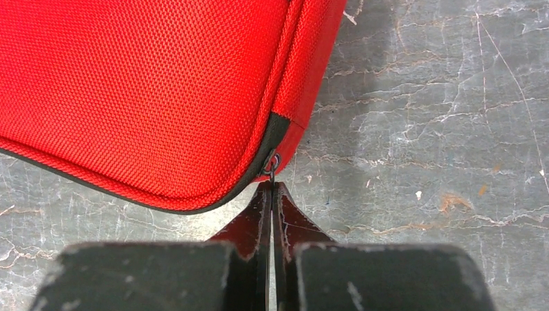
Give me the direct distance from the surface at column 15, row 286 to the surface at column 522, row 264.
About 39.3 centimetres
Which is closer to where the photo was taken from, the surface at column 108, row 147 or the surface at column 522, row 264?
The surface at column 108, row 147
What distance is the surface at column 349, row 184 from the camera at?
About 20.5 centimetres
In terms of depth, which comes first from the camera: the surface at column 533, row 134 or the surface at column 15, row 286?
The surface at column 533, row 134
What distance separates the surface at column 521, row 75 from the camera?
About 18.4 centimetres
Has the surface at column 463, row 184 got more than 40 centimetres of space between it and the camera?
No
